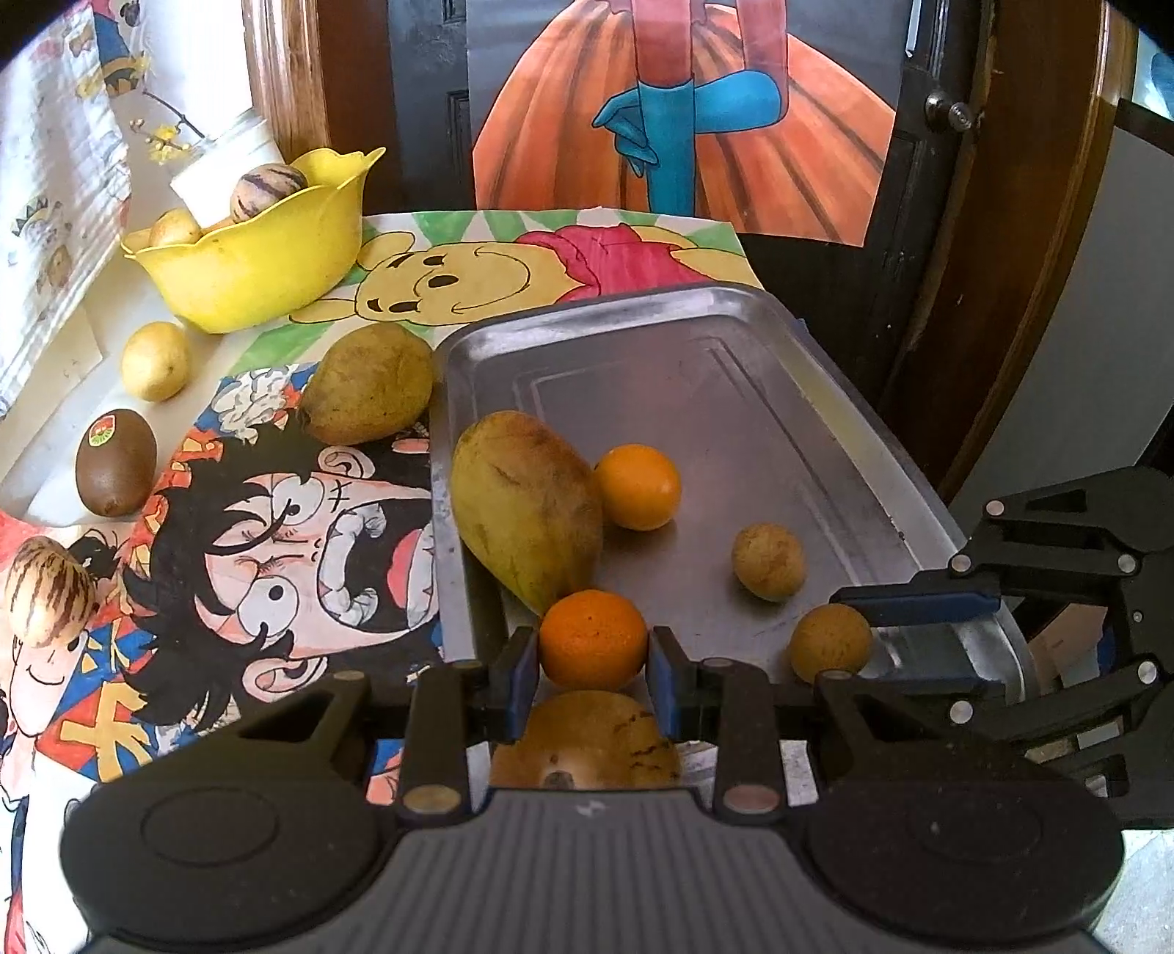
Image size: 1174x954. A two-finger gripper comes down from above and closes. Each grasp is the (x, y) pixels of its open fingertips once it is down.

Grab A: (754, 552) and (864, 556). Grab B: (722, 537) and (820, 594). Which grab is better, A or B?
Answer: B

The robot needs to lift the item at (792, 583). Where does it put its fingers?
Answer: [[702, 552], [825, 602]]

